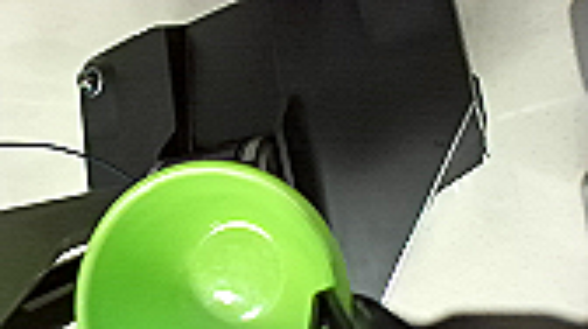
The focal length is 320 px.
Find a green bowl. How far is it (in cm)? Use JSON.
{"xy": [211, 253], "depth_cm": 18.3}
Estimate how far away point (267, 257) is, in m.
0.18
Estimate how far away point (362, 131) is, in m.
0.39
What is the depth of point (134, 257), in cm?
16.8
